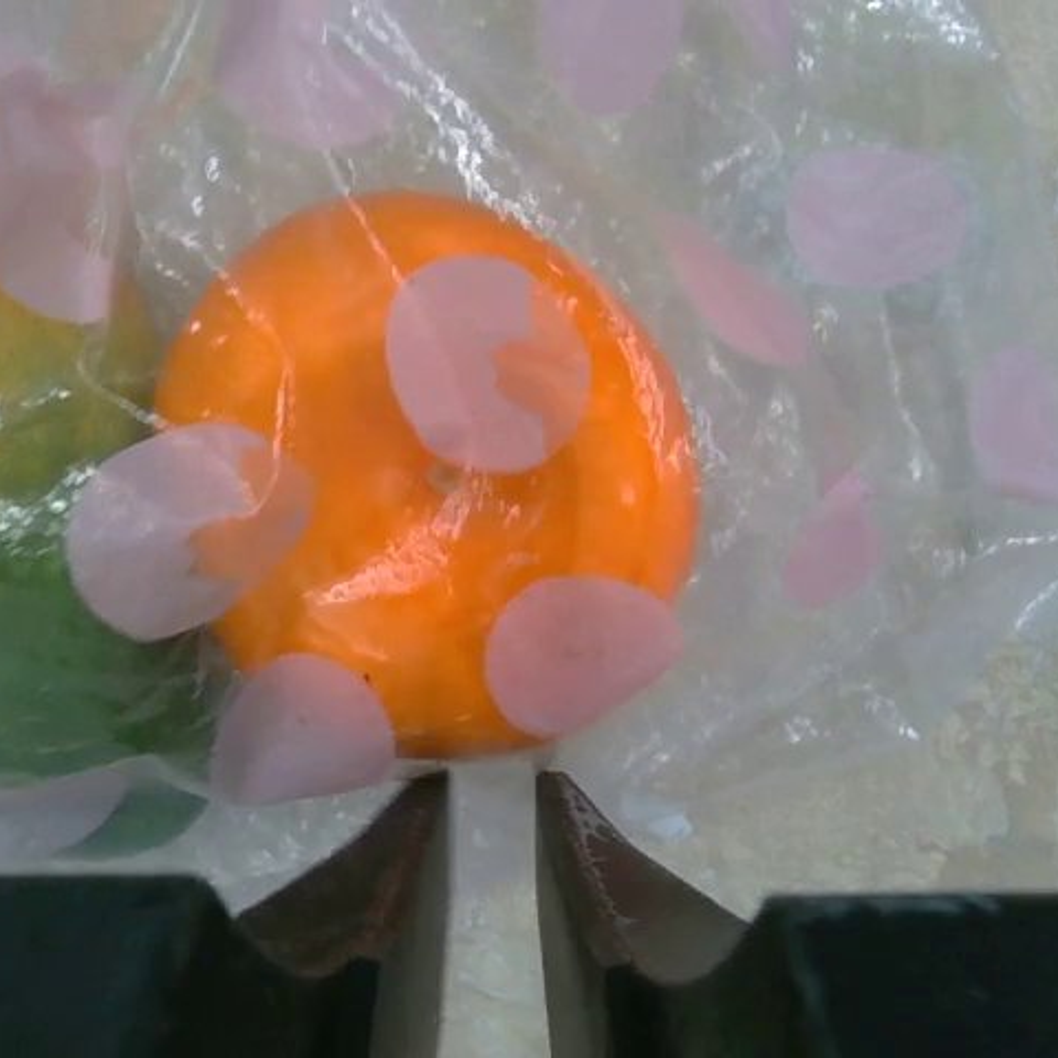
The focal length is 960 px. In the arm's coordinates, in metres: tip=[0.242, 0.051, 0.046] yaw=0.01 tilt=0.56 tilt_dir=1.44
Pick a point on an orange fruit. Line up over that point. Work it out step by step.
Orange fruit: at (439, 530)
Spot straight below the gripper: (472, 686)
Gap right in the image ~ -0.008 m
Gap up in the image ~ 0.042 m
Image right, in the arm's axes = (cos(yaw), sin(yaw)) = (cos(0.01), sin(0.01)) = (1.000, 0.010)
Image up, in the arm's axes = (-sin(yaw), cos(yaw)) = (-0.010, 1.000)
Move = gap right * image right + gap up * image up = -0.008 * (1.000, 0.010) + 0.042 * (-0.010, 1.000) = (-0.008, 0.042) m
Goal = tip + move = (0.242, 0.051) + (-0.008, 0.042) = (0.234, 0.093) m
Distance to move = sqrt((-0.008)**2 + 0.042**2) = 0.043 m
Lined up before the move (within 0.02 m)? 0.043 >= 0.02, so no
